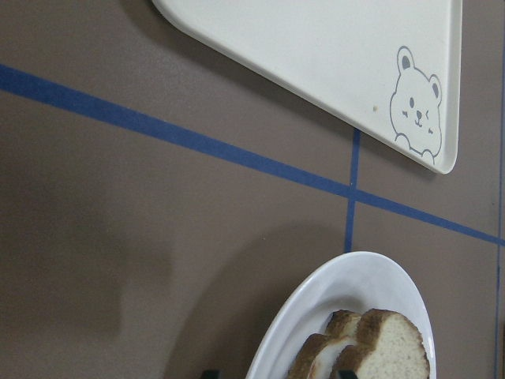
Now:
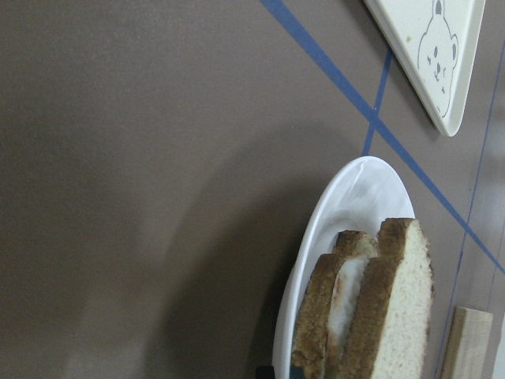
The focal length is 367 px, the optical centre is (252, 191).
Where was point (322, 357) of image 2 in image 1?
out of view
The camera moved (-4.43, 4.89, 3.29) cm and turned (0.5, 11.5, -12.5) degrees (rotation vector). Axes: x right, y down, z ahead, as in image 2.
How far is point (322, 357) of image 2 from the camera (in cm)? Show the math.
Same point in image 1: out of view, so can't triangulate
Estimated depth ≈ 16.9 cm
